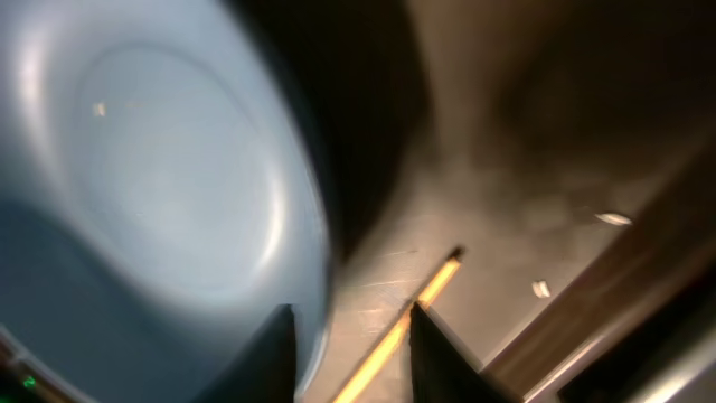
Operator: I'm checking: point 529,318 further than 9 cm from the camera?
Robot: yes
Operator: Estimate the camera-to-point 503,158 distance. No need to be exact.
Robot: approx. 12 cm
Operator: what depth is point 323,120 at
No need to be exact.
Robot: approx. 13 cm
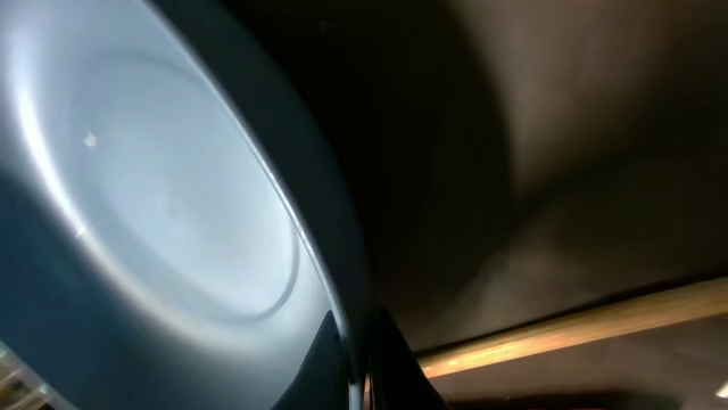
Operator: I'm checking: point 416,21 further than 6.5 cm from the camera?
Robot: yes
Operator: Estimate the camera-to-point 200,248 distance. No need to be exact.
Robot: approx. 14 cm
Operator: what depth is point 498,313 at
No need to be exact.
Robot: approx. 11 cm
